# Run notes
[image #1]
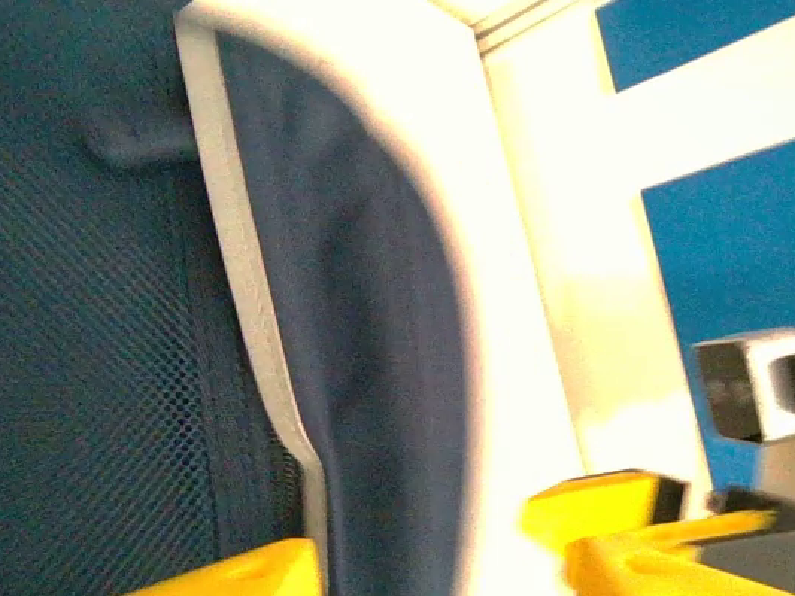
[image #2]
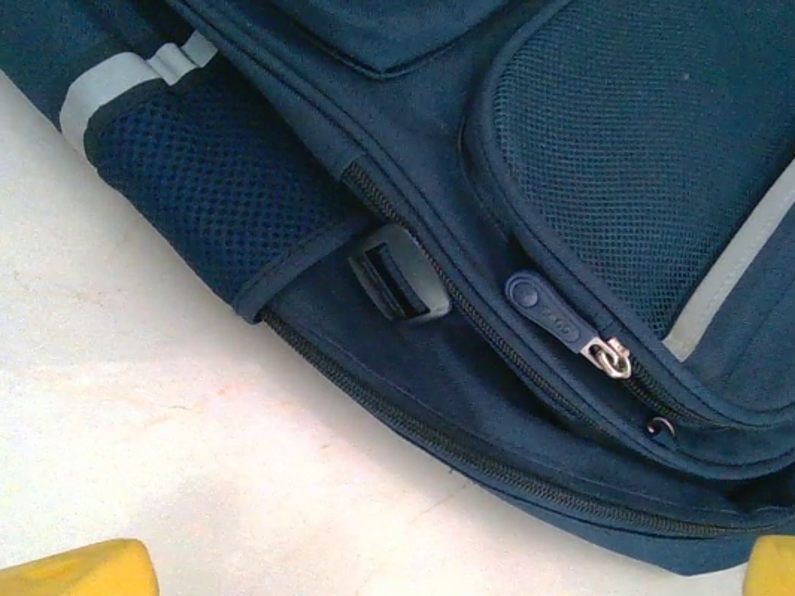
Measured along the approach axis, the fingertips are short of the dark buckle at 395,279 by 3.9 inches.
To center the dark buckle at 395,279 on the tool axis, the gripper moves 0.6 inches to the left and 0.5 inches up.
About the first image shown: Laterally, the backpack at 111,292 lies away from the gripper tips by 6.1 inches to the left.
